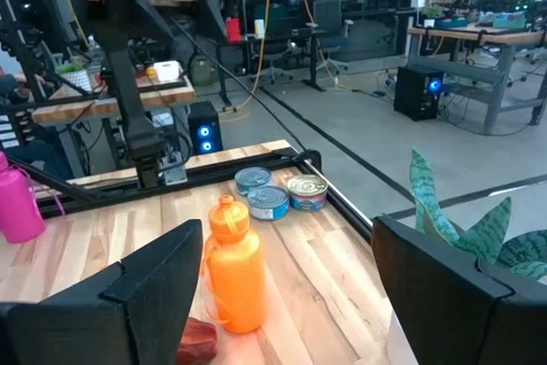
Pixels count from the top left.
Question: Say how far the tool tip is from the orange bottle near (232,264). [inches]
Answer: 11.4in.

